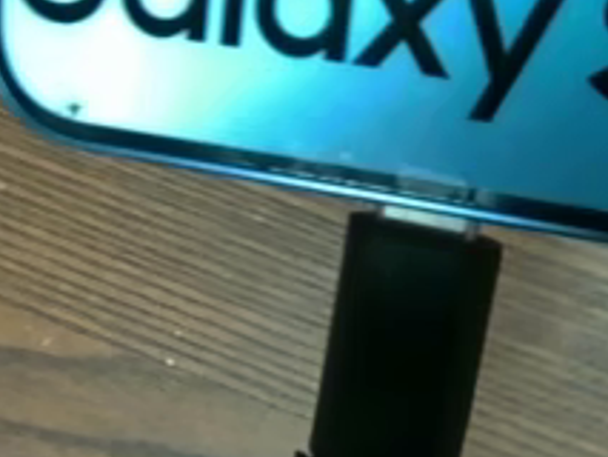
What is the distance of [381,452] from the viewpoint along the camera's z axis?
0.265 feet

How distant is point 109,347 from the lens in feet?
0.774

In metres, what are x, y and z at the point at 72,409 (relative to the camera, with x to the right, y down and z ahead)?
(-0.056, 0.044, 0.237)

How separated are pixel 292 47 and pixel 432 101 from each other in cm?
1.1

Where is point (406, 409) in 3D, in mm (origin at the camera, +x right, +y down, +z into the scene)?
(9, 15, 79)

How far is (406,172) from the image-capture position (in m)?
0.070

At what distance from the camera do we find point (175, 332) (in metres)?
0.233

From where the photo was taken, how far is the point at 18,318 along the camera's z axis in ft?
0.791

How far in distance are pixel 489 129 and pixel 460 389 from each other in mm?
24

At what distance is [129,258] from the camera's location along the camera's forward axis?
23.6 centimetres

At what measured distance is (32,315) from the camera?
24.0 cm

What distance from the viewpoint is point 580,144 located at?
6.6 cm

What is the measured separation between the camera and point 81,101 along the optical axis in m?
0.076

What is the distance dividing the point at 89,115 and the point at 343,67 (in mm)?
21

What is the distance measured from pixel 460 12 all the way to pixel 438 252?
1.9cm

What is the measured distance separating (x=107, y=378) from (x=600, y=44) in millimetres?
191

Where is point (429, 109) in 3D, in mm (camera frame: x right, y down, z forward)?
(10, -9, 69)
